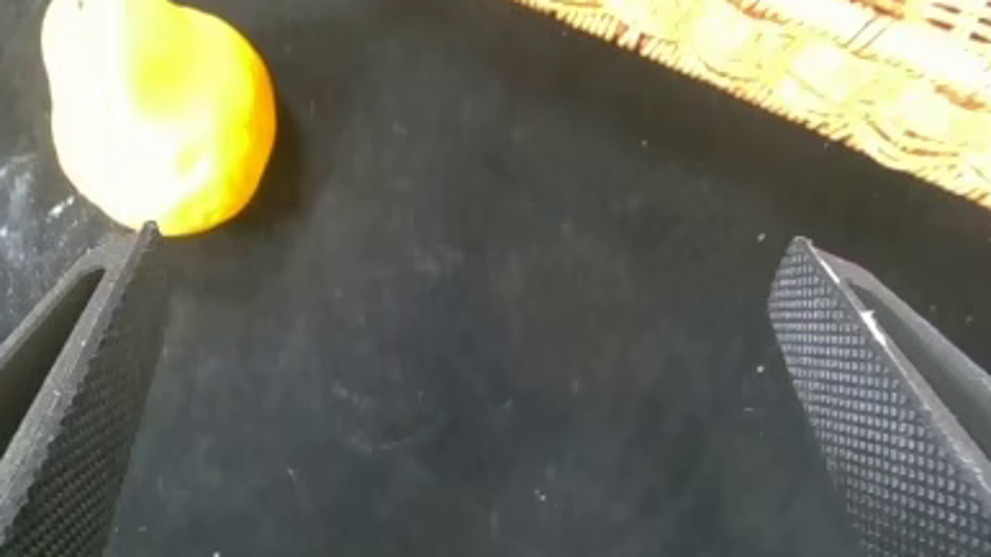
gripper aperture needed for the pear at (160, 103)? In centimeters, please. 7.0 cm
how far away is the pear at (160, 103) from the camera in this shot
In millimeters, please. 244 mm
